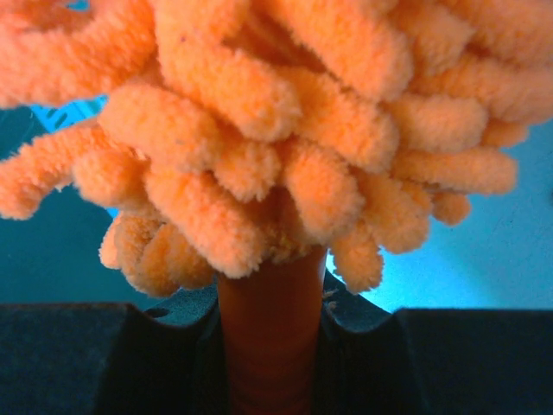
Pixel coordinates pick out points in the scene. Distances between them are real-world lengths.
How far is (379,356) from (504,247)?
246mm

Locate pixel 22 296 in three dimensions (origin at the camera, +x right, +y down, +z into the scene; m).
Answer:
(-0.259, 0.087, 0.347)

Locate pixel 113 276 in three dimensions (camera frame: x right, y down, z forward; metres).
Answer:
(-0.150, 0.060, 0.315)

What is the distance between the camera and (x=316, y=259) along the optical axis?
2.89 inches

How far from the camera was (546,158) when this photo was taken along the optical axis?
8.61 inches

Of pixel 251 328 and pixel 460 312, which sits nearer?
pixel 460 312

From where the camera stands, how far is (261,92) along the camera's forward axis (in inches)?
1.92

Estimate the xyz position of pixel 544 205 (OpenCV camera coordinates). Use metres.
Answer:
(0.179, -0.004, 0.225)

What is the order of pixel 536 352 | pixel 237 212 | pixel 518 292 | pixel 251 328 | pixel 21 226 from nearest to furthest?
1. pixel 536 352
2. pixel 237 212
3. pixel 251 328
4. pixel 518 292
5. pixel 21 226

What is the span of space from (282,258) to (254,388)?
41mm

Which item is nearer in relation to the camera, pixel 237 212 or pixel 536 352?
pixel 536 352

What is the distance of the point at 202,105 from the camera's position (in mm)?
52

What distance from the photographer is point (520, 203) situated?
22.9 centimetres

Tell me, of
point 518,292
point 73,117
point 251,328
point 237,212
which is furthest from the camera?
point 73,117

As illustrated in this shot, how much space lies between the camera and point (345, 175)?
5.6 cm

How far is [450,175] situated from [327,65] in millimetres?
31

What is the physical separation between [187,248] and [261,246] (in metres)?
0.015

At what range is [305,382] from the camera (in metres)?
0.087

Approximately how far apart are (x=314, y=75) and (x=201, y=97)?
1.8cm

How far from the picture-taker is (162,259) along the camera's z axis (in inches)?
2.55

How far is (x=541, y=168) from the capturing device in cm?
22.1

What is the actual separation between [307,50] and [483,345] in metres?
0.045

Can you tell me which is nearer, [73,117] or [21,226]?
[73,117]
